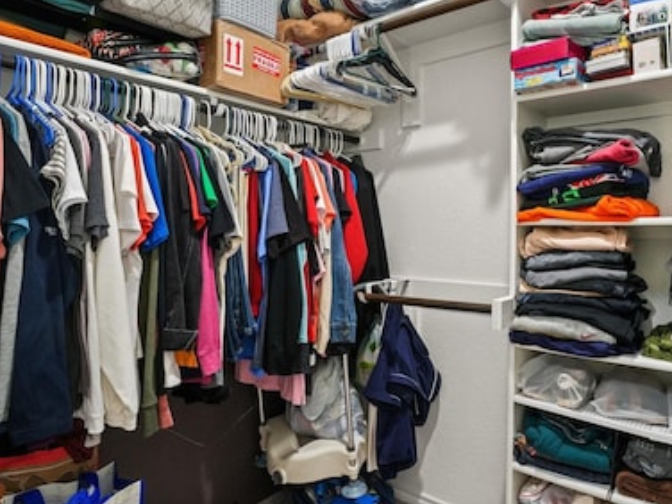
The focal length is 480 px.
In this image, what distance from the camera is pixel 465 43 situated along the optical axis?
1852 millimetres

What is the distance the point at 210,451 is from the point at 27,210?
4.14 feet

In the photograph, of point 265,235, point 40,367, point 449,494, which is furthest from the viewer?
point 449,494

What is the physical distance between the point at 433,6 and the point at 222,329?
1.27 metres

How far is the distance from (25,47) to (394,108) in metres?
1.32

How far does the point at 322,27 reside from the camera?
6.45ft

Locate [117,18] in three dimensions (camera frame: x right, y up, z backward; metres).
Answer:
(-0.69, 0.76, -1.64)

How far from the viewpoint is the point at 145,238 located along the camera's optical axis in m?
1.42

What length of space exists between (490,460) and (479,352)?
0.42 metres

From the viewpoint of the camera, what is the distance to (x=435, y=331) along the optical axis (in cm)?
204

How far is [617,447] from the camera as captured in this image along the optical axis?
4.42ft

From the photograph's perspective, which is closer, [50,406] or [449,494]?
[50,406]

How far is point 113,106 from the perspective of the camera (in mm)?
1589

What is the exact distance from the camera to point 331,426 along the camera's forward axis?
6.50ft

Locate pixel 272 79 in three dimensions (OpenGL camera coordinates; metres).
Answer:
(-0.23, 0.67, -1.90)

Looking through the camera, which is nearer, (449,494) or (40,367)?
(40,367)

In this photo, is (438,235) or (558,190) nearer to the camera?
(558,190)

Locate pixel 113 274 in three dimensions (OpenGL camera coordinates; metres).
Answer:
(-0.56, -0.05, -1.36)

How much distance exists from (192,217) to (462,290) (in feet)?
3.52

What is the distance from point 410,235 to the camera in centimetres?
213

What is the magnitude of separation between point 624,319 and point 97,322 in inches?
56.1

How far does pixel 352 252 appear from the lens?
6.45 feet

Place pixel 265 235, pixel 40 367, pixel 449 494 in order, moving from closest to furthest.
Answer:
pixel 40 367, pixel 265 235, pixel 449 494
